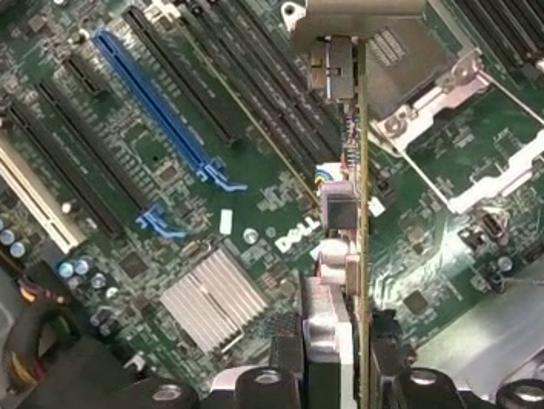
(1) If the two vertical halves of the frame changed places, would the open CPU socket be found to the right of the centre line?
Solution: No.
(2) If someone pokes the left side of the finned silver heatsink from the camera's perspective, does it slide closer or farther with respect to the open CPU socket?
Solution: Closer.
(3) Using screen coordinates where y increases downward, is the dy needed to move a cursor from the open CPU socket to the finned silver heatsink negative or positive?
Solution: Positive.
